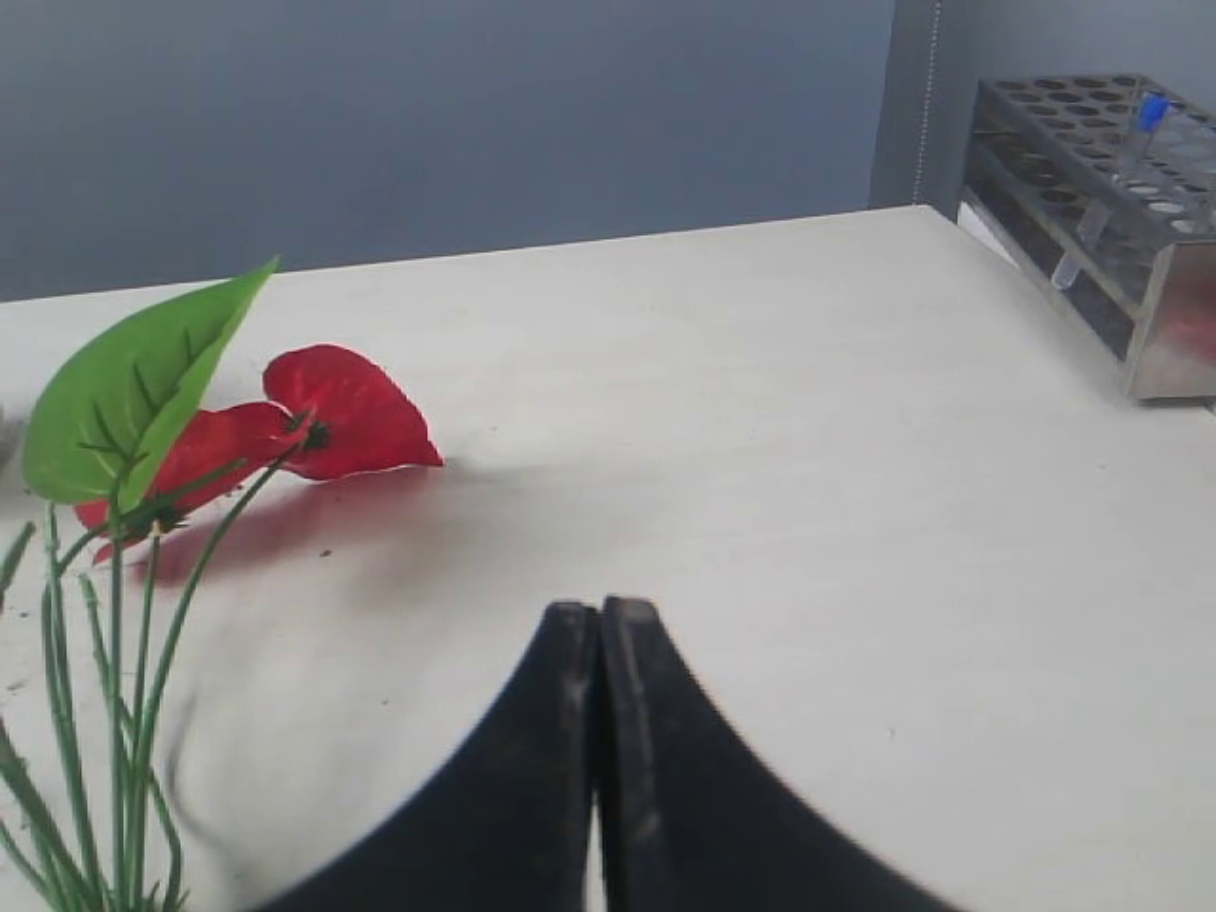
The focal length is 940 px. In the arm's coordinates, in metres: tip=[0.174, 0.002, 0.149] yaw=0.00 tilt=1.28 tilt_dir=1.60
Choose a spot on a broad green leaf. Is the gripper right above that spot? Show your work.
Broad green leaf: at (107, 418)
Where the gripper would land: below the image
Offset right in the image ≈ -0.166 m
Offset up in the image ≈ 0.168 m
Image right, in the arm's axes = (cos(yaw), sin(yaw)) = (cos(0.00), sin(0.00)) = (1.000, 0.000)
Image up, in the arm's axes = (-sin(yaw), cos(yaw)) = (0.000, 1.000)
Move = offset right × image right + offset up × image up = -0.166 × (1.000, 0.000) + 0.168 × (0.000, 1.000) = (-0.166, 0.168) m
Target = tip + move = (0.174, 0.002) + (-0.166, 0.168) = (0.008, 0.170) m
Distance to move = √((-0.166)² + 0.168²) = 0.236 m
Lined up (within 0.02 m)? 0.236 ≥ 0.02, so no
